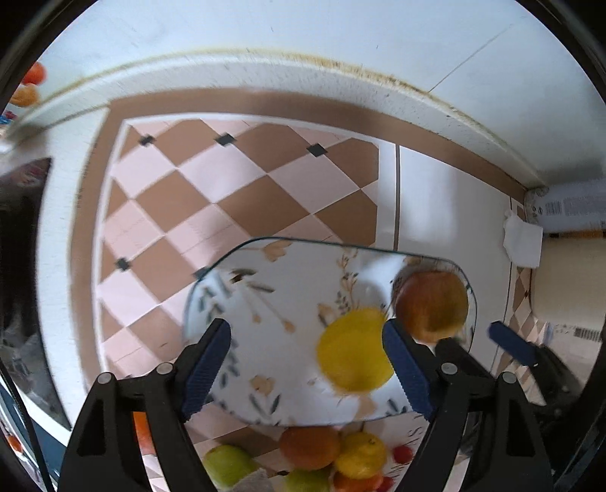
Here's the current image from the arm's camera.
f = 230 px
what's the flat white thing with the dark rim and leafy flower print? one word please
plate
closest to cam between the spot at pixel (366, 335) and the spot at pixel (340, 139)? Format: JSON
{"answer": "spot at pixel (366, 335)"}
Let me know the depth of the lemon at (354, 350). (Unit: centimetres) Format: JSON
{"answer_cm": 14.1}
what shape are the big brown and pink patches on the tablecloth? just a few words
diamonds, like tilted squares
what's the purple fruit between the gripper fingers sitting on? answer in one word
yellow
